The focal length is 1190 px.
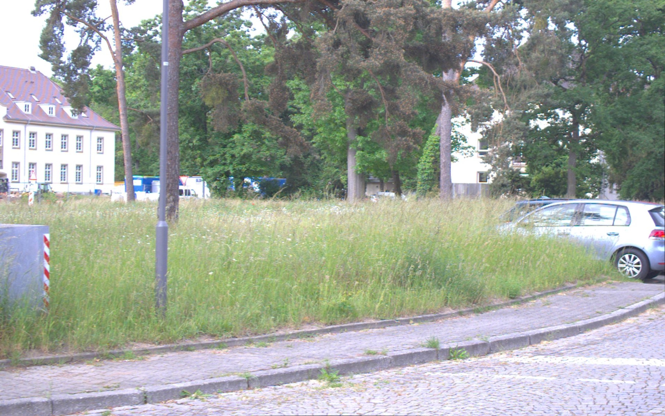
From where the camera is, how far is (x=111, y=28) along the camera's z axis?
78.0 m

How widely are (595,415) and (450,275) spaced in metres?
6.63

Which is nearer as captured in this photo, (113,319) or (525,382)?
(525,382)

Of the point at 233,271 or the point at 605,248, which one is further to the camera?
the point at 605,248

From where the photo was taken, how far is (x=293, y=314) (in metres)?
12.2

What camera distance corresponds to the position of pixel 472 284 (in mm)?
14853

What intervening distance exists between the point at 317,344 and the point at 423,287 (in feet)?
9.72

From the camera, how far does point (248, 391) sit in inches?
373

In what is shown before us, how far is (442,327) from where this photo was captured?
13506mm

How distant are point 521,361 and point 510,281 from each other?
413 cm

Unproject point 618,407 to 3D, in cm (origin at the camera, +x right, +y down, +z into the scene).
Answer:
(212, 149, 872)

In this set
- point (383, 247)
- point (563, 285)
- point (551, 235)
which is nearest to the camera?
point (383, 247)

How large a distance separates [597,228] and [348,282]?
9.22 meters

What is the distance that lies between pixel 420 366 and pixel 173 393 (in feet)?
9.45

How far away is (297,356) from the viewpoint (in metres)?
11.1

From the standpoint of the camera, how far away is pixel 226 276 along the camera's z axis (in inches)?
514

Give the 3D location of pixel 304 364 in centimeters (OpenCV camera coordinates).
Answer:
(-23, 143, 1063)

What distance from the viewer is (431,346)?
1160 cm

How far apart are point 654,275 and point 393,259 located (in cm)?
854

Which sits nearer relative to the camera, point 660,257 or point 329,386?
point 329,386

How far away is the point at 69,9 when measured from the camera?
74.2 metres

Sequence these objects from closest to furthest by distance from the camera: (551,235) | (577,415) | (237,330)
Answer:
(577,415) < (237,330) < (551,235)

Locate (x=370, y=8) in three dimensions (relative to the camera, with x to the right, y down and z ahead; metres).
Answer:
(0.75, -3.65, 22.37)
